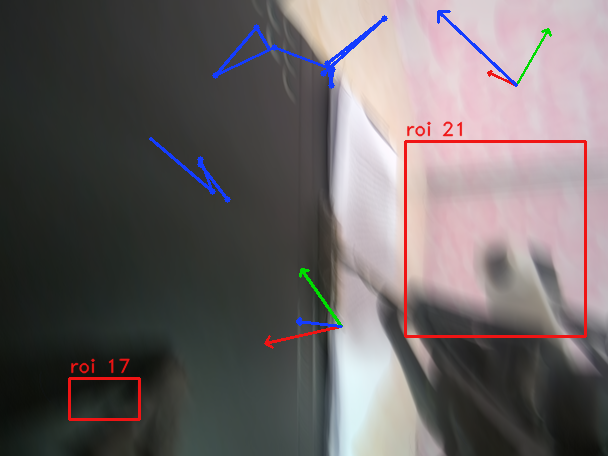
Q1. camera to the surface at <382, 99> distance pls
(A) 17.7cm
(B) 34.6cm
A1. (B) 34.6cm

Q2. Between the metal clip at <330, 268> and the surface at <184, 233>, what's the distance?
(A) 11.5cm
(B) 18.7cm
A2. (A) 11.5cm

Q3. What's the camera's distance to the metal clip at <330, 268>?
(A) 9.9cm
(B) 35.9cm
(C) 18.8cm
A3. (C) 18.8cm

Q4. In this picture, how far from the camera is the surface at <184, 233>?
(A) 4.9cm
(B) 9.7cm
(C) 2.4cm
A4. (B) 9.7cm

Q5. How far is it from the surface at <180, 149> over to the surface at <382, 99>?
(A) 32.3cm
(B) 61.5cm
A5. (A) 32.3cm

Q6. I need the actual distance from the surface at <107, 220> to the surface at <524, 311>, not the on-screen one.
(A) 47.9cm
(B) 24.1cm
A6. (B) 24.1cm

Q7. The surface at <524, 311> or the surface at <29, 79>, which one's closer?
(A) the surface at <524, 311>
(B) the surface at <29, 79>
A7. (B) the surface at <29, 79>

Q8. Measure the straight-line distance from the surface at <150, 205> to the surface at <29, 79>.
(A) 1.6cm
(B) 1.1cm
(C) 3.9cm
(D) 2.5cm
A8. (C) 3.9cm

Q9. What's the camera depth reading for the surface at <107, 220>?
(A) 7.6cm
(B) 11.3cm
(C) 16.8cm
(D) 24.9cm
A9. (A) 7.6cm

